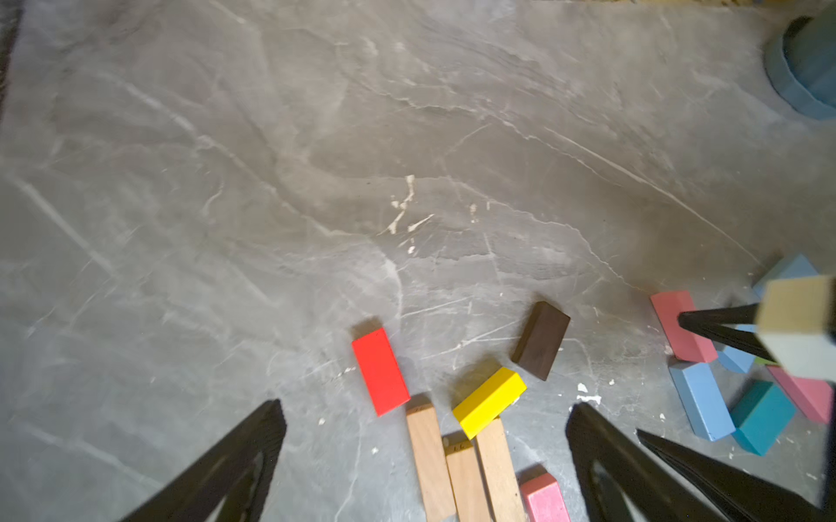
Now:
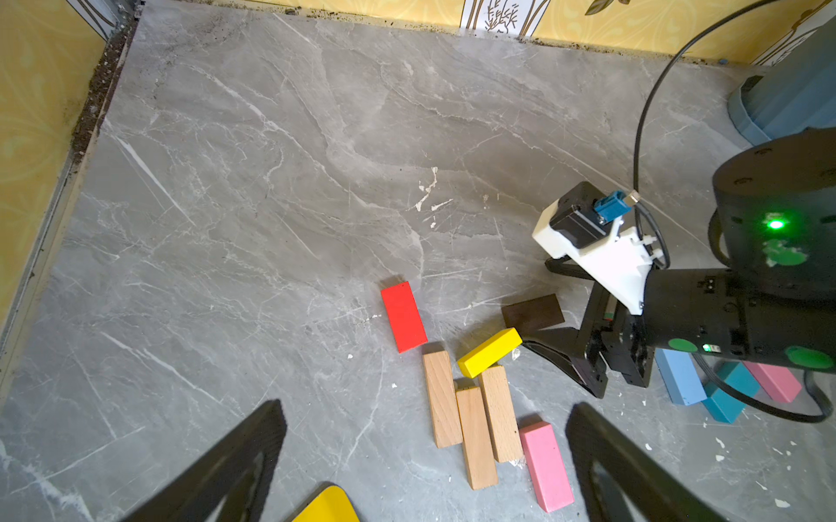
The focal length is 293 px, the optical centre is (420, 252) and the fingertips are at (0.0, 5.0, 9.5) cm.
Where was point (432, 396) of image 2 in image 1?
[418, 463]
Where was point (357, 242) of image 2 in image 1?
[321, 282]
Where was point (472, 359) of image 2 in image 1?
[469, 417]
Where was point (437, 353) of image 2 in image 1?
[422, 412]
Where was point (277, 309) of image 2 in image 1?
[231, 373]
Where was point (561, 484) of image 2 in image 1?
out of view
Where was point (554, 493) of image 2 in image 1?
out of view
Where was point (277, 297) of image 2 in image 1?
[230, 359]
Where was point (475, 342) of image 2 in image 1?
[467, 389]
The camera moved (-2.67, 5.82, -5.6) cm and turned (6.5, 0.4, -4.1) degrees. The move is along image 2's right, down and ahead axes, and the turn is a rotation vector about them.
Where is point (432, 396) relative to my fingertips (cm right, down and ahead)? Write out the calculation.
In image 1: (418, 463)
Lens distortion: small
Without the rotation = (418, 463) rotated by (-6.5, -0.4, 4.1) degrees = (398, 517)
Parallax in y = 517 - 396 = 121 px
Pixels from centre = 517 - 252 = 265 px
Depth = (focal length × move down - pixels from centre × move ahead) / parallax = (293 × 5.82 - 265 × (-5.6)) / 121 = (1705.26 - (-1484)) / 121 = 3189.26 / 121 = 26.4 cm
Right of the camera ≈ 1.1 cm
Down from the camera ≈ 12.2 cm
Offset = (right, down, depth) - fingertips = (1.1, 12.2, 26.4) - (0.0, 5.0, 9.5) = (1.1, 7.2, 16.9) cm
Is that point where the fingertips would close? no
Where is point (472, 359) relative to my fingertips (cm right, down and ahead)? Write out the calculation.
In image 1: (469, 417)
Lens distortion: small
Without the rotation = (469, 417) rotated by (-6.5, -0.4, 4.1) degrees = (456, 467)
Parallax in y = 467 - 359 = 108 px
Pixels from centre = 467 - 252 = 215 px
Depth = (focal length × move down - pixels from centre × move ahead) / parallax = (293 × 5.82 - 215 × (-5.6)) / 108 = (1705.26 - (-1204)) / 108 = 2909.26 / 108 = 26.9 cm
Right of the camera ≈ 4.8 cm
Down from the camera ≈ 9.2 cm
Offset = (right, down, depth) - fingertips = (4.8, 9.2, 26.9) - (0.0, 5.0, 9.5) = (4.8, 4.2, 17.4) cm
Is that point where the fingertips would close? no
